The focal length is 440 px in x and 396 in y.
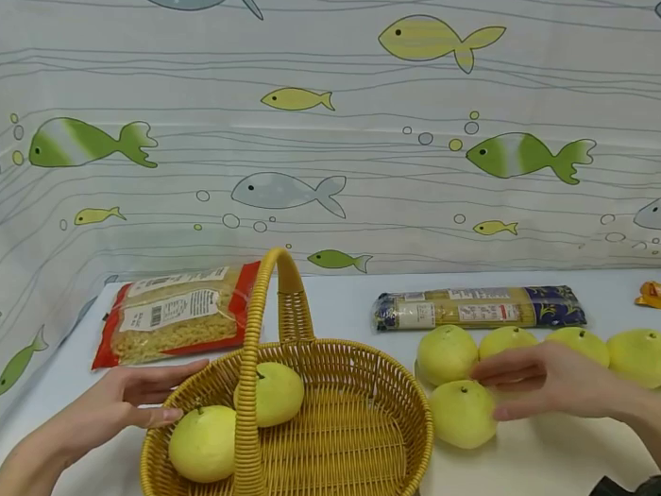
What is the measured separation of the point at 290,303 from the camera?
0.476m

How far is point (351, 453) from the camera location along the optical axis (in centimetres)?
47.0

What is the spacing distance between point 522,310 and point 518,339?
0.123 metres

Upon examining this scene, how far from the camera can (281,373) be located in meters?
0.468

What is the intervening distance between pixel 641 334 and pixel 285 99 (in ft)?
1.735

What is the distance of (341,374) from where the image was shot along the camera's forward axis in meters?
0.530

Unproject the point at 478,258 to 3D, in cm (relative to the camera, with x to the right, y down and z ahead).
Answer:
(23.5, 1.8, 68.6)

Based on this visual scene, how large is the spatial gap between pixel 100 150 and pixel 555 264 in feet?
2.280

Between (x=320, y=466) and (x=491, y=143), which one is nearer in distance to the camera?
(x=320, y=466)

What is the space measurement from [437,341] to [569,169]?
13.21 inches

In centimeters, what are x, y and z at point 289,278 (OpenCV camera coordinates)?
(-4.0, 3.4, 44.6)

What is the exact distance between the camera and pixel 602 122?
0.554 meters

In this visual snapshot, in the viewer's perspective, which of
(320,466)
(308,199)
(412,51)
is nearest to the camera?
(320,466)

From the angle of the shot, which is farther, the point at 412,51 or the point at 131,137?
the point at 131,137

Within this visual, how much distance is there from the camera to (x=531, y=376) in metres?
0.459

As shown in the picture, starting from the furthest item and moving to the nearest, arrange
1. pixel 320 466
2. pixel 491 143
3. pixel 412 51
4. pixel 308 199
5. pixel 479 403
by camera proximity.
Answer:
1. pixel 308 199
2. pixel 491 143
3. pixel 412 51
4. pixel 320 466
5. pixel 479 403

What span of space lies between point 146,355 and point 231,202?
257mm

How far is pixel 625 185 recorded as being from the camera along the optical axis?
593mm

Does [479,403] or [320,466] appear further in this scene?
[320,466]

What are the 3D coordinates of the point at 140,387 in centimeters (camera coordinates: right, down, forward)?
(-18.7, 15.4, 45.6)

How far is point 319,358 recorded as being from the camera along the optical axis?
1.706 ft

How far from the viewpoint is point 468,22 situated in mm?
510

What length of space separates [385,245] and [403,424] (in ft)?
0.993
